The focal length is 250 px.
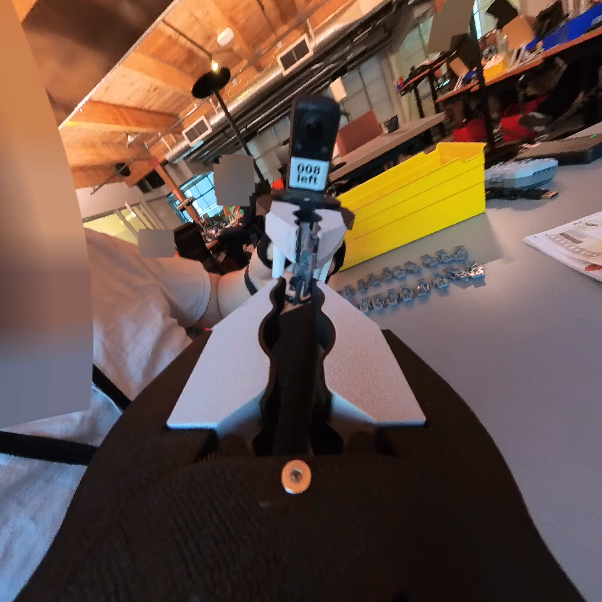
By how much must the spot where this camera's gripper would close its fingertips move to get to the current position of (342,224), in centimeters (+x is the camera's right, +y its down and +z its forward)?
(3.4, -4.6, 4.4)

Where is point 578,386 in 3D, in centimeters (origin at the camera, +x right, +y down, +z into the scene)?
(18.4, 5.7, 16.7)

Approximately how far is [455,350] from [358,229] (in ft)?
0.914

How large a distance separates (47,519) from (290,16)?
23.220ft

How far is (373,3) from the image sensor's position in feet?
15.296

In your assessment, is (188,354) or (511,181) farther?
(511,181)

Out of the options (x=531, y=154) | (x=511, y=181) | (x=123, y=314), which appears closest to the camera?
(x=123, y=314)

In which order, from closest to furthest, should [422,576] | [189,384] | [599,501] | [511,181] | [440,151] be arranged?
1. [422,576]
2. [189,384]
3. [599,501]
4. [511,181]
5. [440,151]

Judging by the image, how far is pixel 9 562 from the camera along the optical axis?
0.176m

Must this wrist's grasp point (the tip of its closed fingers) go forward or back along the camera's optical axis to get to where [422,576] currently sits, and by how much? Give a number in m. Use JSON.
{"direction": "back", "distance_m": 0.114}

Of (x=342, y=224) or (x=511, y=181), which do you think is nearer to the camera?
(x=342, y=224)

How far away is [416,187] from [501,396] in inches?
13.09

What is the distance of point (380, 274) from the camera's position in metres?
0.419

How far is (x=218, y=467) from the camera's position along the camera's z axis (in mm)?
52

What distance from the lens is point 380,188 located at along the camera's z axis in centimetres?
58.8

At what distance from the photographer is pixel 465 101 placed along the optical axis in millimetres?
3452

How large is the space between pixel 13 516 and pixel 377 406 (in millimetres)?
288

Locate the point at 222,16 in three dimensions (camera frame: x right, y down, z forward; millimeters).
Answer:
(-1176, -4281, 3796)

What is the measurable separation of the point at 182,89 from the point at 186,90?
10.7cm

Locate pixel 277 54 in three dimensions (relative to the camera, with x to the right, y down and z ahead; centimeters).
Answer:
(-45.6, -488.1, 499.9)

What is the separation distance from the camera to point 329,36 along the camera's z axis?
491.1cm

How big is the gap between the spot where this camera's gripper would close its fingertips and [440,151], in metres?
0.574

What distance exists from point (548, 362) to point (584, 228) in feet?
0.649

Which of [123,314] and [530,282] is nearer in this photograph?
[530,282]

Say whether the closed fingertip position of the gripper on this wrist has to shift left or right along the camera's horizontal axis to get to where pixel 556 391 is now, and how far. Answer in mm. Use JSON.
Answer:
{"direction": "right", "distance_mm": 175}

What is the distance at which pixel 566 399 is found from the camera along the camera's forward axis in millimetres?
165

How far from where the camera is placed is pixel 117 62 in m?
2.633
